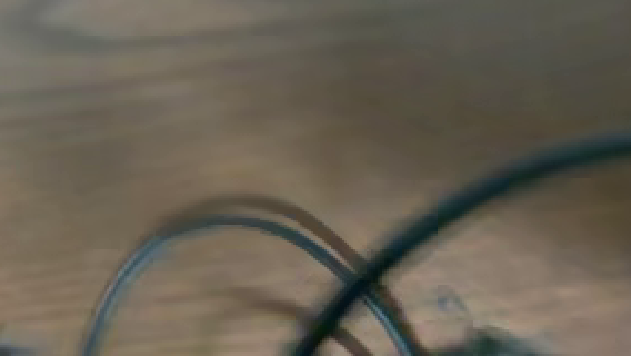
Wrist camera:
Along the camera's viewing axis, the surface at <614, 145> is 26 cm out.
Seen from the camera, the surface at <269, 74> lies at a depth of 29 cm.
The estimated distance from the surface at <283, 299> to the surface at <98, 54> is 14 cm.
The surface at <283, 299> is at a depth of 27 cm.
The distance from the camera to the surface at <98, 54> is 31 cm.
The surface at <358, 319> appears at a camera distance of 26 cm.
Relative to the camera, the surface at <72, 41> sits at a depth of 31 cm.
